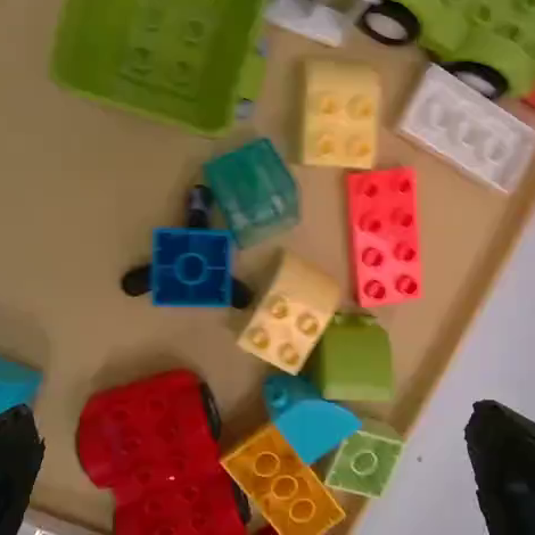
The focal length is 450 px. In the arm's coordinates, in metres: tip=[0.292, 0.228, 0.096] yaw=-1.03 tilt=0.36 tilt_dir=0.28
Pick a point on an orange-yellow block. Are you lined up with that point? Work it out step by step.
Orange-yellow block: pixel (284, 478)
Where the gripper would land: (230, 309)
Offset right in the image ≈ 0.024 m
Offset up in the image ≈ -0.081 m
Image right, in the arm's axes = (cos(yaw), sin(yaw)) = (cos(-1.03), sin(-1.03)) = (0.515, -0.857)
Image up, in the arm's axes = (-sin(yaw), cos(yaw)) = (0.857, 0.515)
Move = offset right × image right + offset up × image up = 0.024 × (0.515, -0.857) + (-0.081) × (0.857, 0.515) = (-0.057, -0.062) m
New position = tip + move = (0.292, 0.228) + (-0.057, -0.062) = (0.235, 0.166) m
Distance to move = √((-0.057)² + (-0.062)²) = 0.084 m
Lined up (within 0.02 m)? 0.084 ≥ 0.02, so no
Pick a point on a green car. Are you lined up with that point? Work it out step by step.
Green car: pixel (500, 29)
Where the gripper would land: (230, 309)
Offset right in the image ≈ 0.115 m
Offset up in the image ≈ 0.123 m
Image right, in the arm's axes = (cos(yaw), sin(yaw)) = (cos(-1.03), sin(-1.03)) = (0.515, -0.857)
Image up, in the arm's axes = (-sin(yaw), cos(yaw)) = (0.857, 0.515)
Move = offset right × image right + offset up × image up = 0.115 × (0.515, -0.857) + 0.123 × (0.857, 0.515) = (0.165, -0.035) m
New position = tip + move = (0.292, 0.228) + (0.165, -0.035) = (0.457, 0.193) m
Distance to move = √(0.165² + (-0.035)²) = 0.169 m
Lined up (within 0.02 m)? 0.169 ≥ 0.02, so no
